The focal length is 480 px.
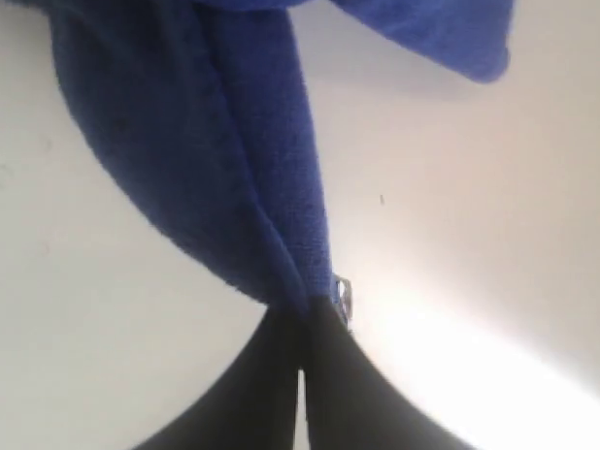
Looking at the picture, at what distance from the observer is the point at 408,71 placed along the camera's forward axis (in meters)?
0.187

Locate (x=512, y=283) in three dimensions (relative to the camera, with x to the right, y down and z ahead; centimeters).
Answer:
(11.7, 3.2, 26.9)

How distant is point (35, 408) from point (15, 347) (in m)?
0.031

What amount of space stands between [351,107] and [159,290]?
0.342 ft

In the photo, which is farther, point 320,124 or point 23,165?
point 320,124

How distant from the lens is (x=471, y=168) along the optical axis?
222 mm

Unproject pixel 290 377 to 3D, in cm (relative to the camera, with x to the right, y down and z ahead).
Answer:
(-0.2, 2.6, 8.4)

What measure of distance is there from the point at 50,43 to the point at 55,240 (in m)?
0.065

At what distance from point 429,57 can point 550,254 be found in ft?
0.483

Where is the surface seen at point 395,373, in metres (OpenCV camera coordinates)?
(0.052, 0.081, 0.265)

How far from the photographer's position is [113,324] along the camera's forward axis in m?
0.189

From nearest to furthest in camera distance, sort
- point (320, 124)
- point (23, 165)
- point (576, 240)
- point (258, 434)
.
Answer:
point (258, 434)
point (23, 165)
point (320, 124)
point (576, 240)

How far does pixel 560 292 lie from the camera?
28.9 cm

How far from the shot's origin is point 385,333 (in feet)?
0.816

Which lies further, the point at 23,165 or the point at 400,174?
the point at 400,174

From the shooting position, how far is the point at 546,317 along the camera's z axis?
294 millimetres

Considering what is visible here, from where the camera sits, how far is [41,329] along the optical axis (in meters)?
0.179

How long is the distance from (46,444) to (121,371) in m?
0.043

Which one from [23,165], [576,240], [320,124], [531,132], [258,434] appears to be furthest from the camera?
[576,240]

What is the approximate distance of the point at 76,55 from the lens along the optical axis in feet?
0.457

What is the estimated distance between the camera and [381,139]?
0.197m

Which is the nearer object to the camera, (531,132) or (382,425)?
(382,425)

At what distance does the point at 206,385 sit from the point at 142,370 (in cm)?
3.0
